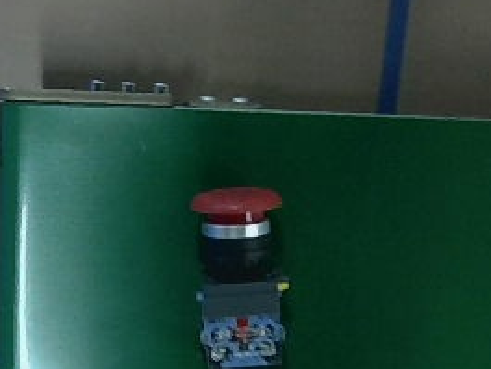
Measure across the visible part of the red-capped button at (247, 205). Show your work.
Real size ≈ 4.1 cm
Opposite edges: (191, 205), (280, 205)
Size in the image = 280 − 191 = 89 px
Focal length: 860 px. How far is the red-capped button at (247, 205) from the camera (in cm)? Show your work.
Depth = focal length × real size / size in the image = 860 × 4.1 / 89 = 39.6 cm
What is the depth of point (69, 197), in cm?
40.0
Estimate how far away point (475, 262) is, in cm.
40.4
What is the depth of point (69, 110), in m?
0.39
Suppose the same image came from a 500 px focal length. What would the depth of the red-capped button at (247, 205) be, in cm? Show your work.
Depth = focal length × real size / size in the image = 500 × 4.1 / 89 = 23.0 cm
